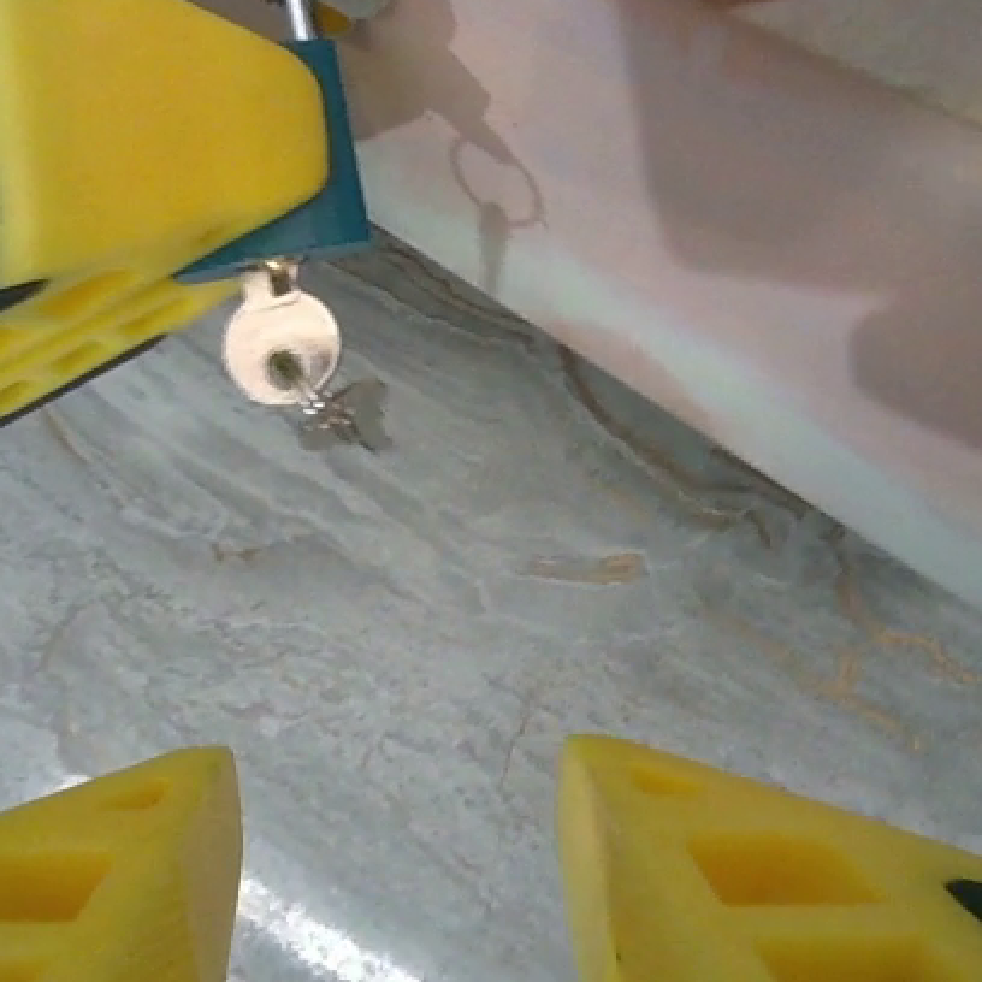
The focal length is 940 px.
[request] Does the padlock @ (342, 198) lie closer than 0.04 m to the tips of the claw?
Options: Yes | No
[reply] No
